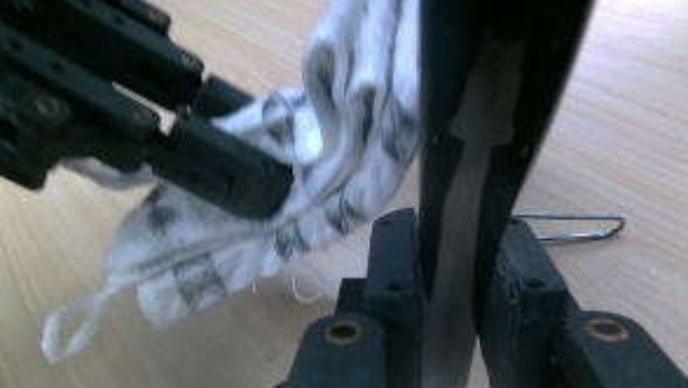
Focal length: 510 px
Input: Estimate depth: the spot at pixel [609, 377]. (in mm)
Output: 57
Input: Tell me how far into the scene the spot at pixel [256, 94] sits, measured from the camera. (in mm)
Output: 352
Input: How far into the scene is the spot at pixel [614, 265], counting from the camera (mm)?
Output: 199
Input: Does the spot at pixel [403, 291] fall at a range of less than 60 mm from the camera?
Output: No.
